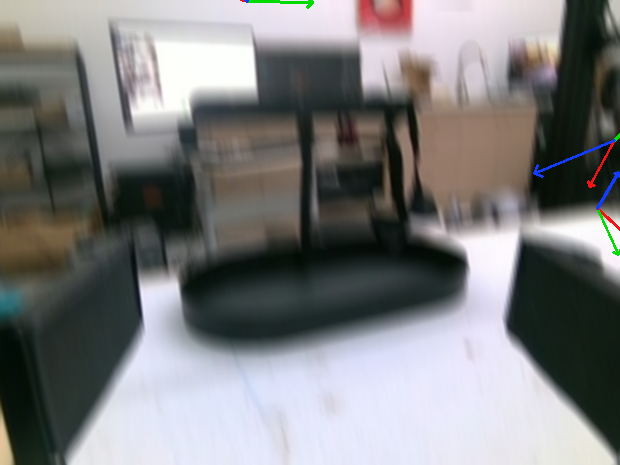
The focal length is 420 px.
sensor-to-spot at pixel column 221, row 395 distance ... 0.28 m.
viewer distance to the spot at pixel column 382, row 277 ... 0.48 m.
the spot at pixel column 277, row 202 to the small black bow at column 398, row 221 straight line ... 1.70 m.
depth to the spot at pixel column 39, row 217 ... 2.48 m.
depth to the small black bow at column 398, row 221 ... 0.51 m.
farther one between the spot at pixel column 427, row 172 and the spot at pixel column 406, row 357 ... The spot at pixel column 427, row 172.
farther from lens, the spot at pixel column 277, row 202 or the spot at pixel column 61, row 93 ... The spot at pixel column 61, row 93.
